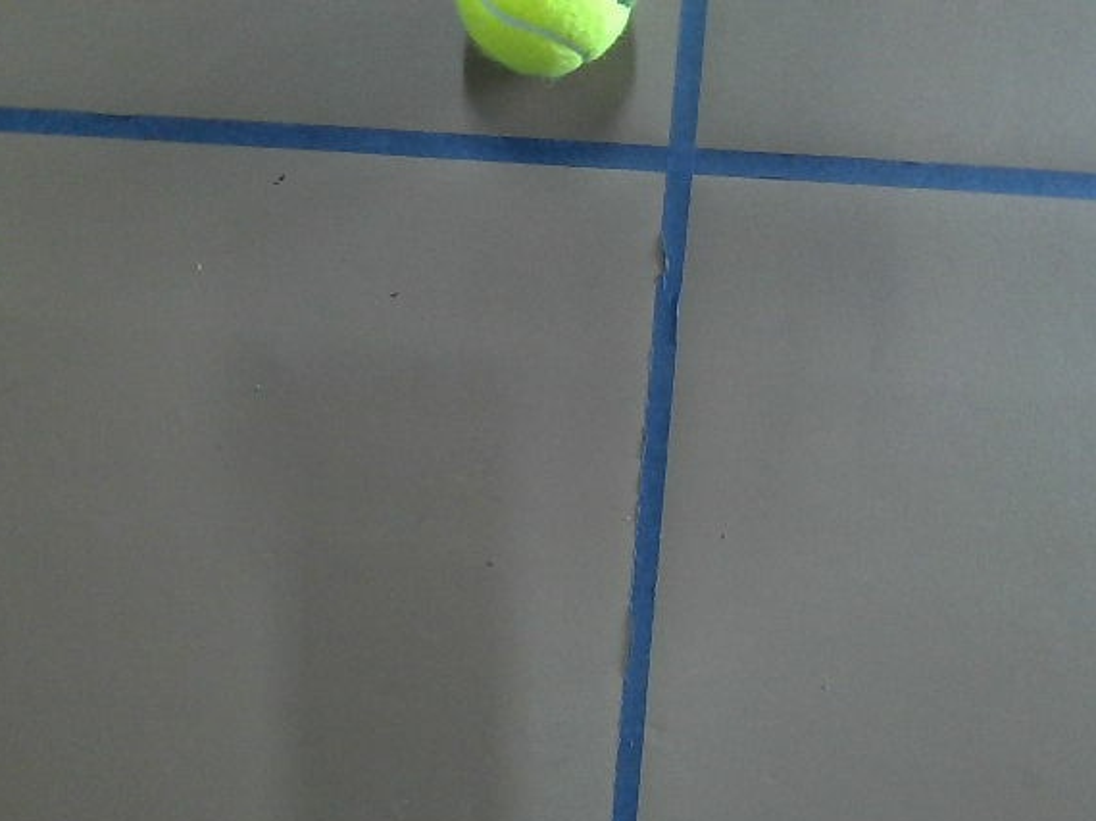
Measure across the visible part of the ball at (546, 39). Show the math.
True size ≈ 5.3 cm
Edge pixels: (470, 39), (620, 39)
Size in the image = 620 - 470 = 150 px
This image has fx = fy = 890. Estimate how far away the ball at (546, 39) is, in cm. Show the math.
Depth = focal length × true size / size in the image = 890 × 5.3 / 150 = 31.4 cm
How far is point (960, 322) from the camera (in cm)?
34.7
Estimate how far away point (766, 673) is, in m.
0.359
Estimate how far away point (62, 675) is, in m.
0.373
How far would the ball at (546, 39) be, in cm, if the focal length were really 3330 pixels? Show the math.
Depth = focal length × true size / size in the image = 3330 × 5.3 / 150 = 117.7 cm
